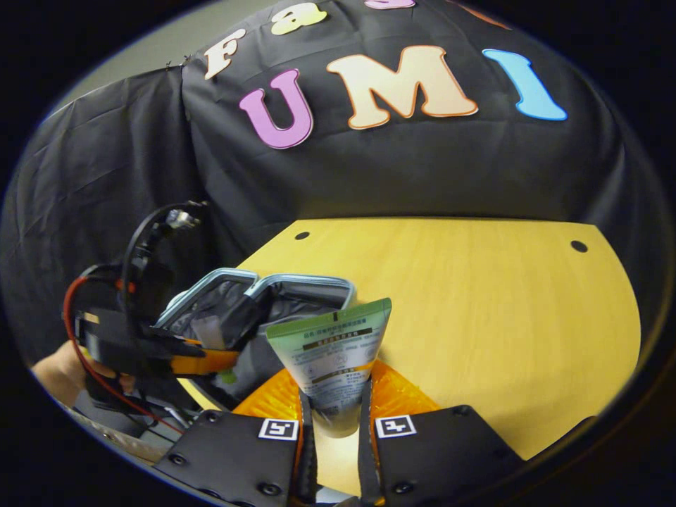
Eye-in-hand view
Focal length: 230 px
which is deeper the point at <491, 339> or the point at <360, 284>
the point at <360, 284>
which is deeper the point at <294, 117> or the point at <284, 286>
the point at <294, 117>
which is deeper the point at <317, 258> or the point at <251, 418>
the point at <317, 258>
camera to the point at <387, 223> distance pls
70.6 cm
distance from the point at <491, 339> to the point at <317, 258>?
50.1 cm
